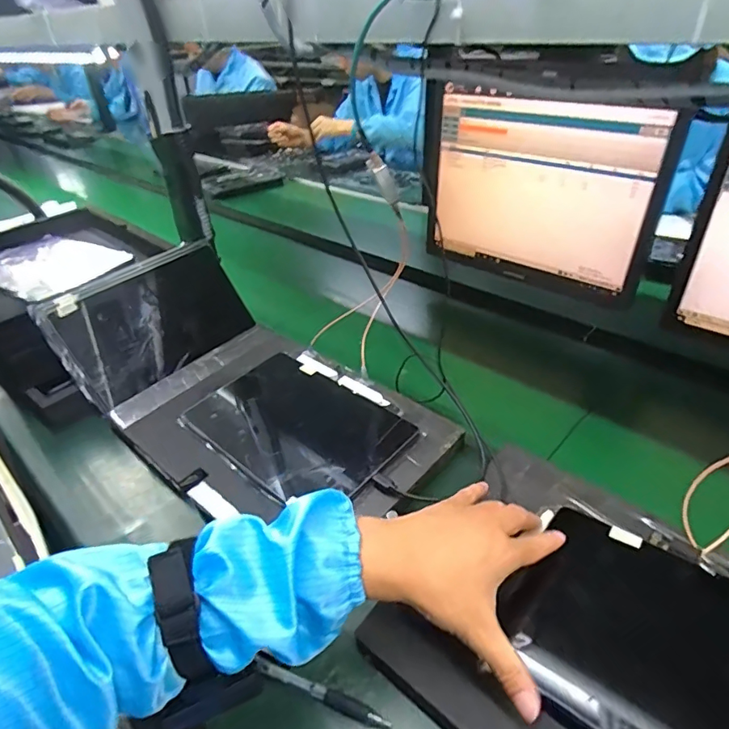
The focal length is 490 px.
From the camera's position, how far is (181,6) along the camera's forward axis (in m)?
0.589

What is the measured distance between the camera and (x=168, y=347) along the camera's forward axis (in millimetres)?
690

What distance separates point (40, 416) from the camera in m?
0.629

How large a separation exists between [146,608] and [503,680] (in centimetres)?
23.9

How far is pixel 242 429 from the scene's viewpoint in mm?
560

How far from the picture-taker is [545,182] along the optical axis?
0.720m

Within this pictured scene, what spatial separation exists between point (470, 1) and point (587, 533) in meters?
0.447

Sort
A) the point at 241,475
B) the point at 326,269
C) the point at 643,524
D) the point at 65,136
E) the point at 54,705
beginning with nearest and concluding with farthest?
the point at 54,705, the point at 643,524, the point at 241,475, the point at 326,269, the point at 65,136

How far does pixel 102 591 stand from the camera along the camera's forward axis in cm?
29.2

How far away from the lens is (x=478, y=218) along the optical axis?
2.738 feet

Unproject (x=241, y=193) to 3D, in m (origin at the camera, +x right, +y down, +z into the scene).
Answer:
(-0.357, -0.495, 1.411)

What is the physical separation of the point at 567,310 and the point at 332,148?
1197mm

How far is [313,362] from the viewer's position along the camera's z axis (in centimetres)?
66.1

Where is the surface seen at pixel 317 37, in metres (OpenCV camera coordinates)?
(-0.048, -0.331, 0.493)

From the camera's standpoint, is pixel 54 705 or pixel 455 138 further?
pixel 455 138

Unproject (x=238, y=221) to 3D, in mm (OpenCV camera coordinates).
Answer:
(-295, -335, 1143)

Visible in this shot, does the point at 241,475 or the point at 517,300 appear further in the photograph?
the point at 517,300

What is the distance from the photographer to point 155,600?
307mm

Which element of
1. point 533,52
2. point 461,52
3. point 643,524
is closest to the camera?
point 533,52

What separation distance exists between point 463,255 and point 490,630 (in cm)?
67.1

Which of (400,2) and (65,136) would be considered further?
(65,136)

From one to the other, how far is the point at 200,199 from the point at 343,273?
12.24 inches

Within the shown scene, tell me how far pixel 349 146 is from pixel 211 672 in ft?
5.311
